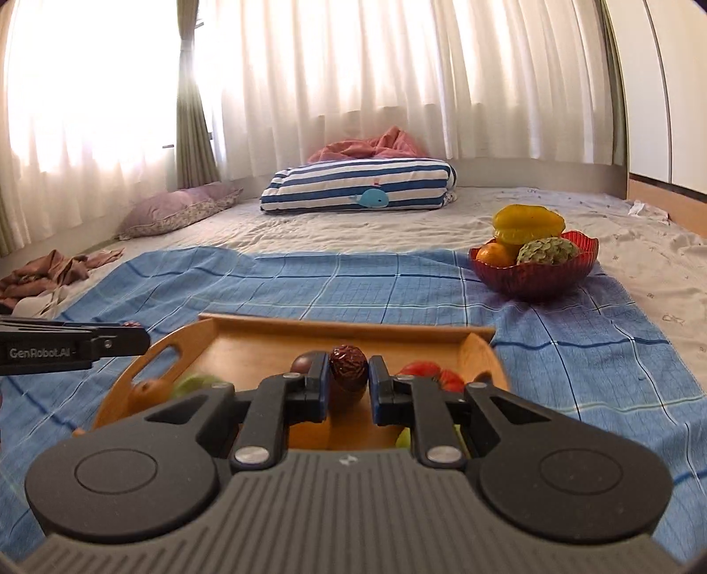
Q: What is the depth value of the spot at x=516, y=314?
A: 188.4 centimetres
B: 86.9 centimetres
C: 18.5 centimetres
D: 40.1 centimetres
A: D
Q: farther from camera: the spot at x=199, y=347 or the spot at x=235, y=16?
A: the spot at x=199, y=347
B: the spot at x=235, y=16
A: B
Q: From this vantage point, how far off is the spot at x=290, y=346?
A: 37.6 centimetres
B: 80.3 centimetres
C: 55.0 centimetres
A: A
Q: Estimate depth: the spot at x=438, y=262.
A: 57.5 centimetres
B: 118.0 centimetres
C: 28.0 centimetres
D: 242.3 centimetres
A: A
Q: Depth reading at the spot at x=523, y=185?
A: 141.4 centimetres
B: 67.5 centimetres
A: A
